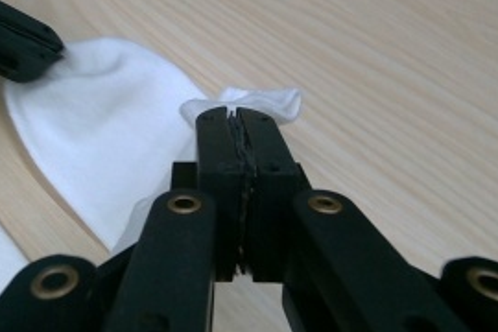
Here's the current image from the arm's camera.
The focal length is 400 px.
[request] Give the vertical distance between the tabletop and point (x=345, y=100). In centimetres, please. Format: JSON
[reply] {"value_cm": 0.0}
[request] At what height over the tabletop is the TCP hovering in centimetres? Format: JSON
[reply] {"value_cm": 6.7}
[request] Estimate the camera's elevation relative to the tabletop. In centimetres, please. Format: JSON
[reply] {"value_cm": 16.4}
